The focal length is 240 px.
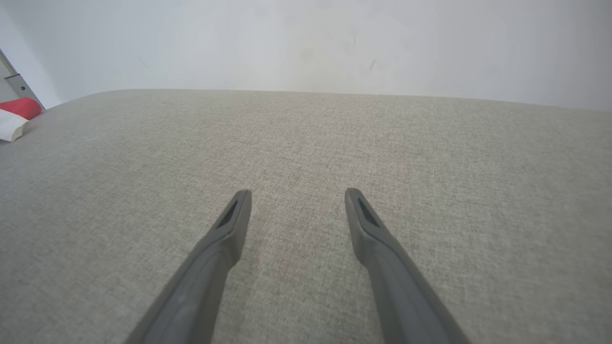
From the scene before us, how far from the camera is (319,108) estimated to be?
0.745 feet

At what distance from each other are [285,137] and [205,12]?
46.6 cm

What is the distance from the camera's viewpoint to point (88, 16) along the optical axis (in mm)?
565

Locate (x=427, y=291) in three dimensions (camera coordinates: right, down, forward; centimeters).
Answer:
(3.3, 2.8, 6.3)

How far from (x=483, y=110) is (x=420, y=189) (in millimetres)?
138

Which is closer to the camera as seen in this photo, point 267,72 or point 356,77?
point 356,77

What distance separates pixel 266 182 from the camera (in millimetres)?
140

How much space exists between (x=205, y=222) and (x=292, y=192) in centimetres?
4.9

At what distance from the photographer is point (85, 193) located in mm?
150

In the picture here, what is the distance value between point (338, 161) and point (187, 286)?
11.2cm

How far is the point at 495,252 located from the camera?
0.093m

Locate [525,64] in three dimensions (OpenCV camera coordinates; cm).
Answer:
(33.0, -18.9, 33.0)

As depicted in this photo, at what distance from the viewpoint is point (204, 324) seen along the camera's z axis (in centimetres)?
6.2

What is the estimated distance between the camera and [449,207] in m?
0.113

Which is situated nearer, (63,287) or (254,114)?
(63,287)

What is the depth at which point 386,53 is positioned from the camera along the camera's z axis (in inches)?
15.44

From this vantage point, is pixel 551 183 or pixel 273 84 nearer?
pixel 551 183
